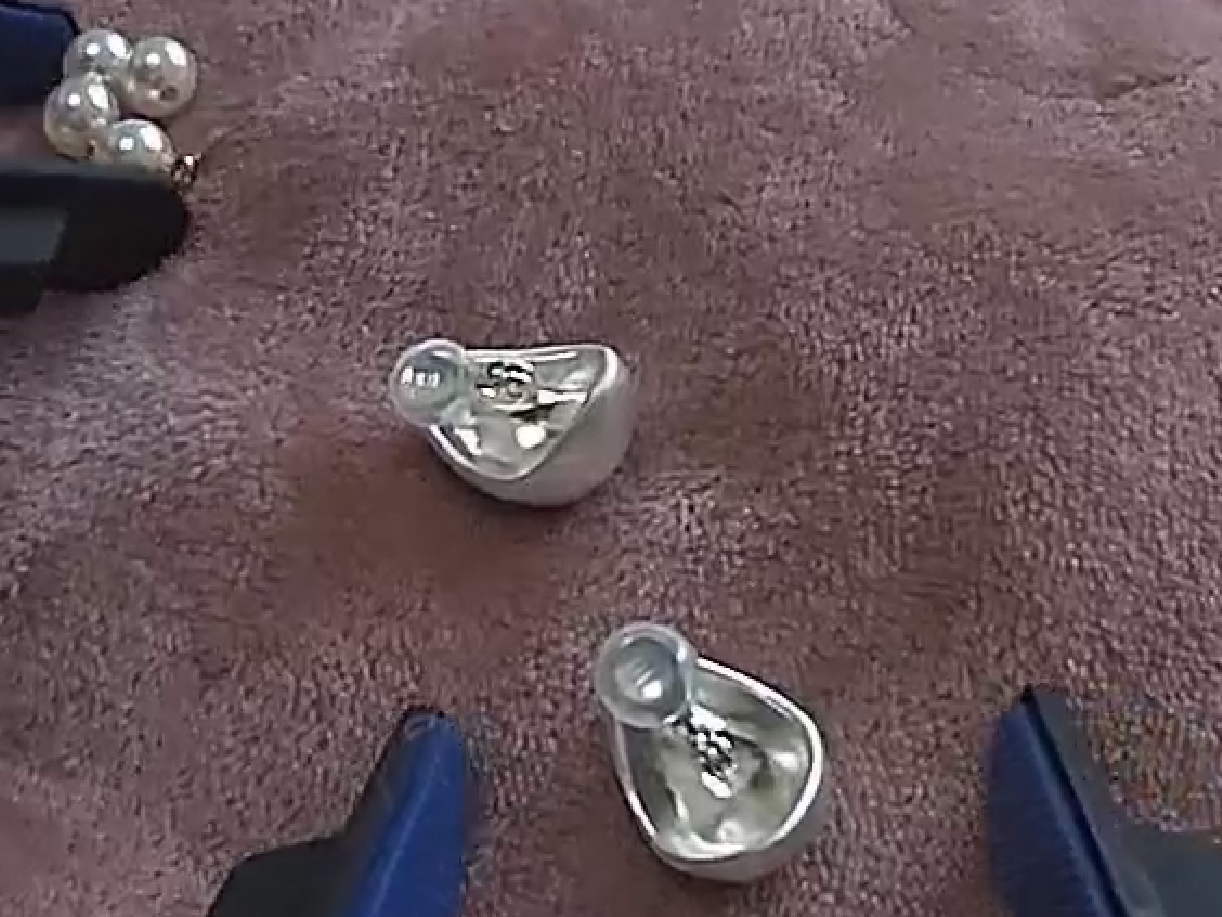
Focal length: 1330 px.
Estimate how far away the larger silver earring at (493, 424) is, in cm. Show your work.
Actual size: about 2.5 cm
Opposite edges: (403, 422), (634, 428)
Size in pixels = sqrt((634 - 403)^2 + (428 - 422)^2) = 231 px
Distance = focal length * actual size / size in pixels = 1330 * 2.5 / 231 = 14.4 cm
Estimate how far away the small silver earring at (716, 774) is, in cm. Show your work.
Actual size: about 2.3 cm
Opposite edges: (599, 706), (808, 828)
Size in pixels = sqrt((808 - 599)^2 + (828 - 706)^2) = 242 px
Distance = focal length * actual size / size in pixels = 1330 * 2.3 / 242 = 12.6 cm
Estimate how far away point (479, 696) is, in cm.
12.6
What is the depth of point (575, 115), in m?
0.168
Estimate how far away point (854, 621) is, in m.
0.130
